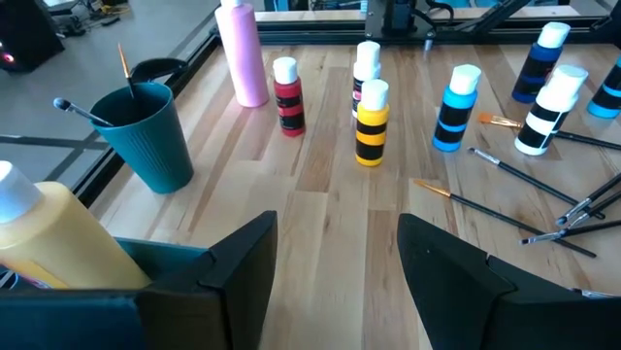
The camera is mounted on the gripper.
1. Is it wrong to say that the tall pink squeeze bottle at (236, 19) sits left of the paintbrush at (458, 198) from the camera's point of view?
no
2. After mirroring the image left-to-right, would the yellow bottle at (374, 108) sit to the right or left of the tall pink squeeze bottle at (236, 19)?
left
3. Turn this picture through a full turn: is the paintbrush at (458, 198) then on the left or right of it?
right
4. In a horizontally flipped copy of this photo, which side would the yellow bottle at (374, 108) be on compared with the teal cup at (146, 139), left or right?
left
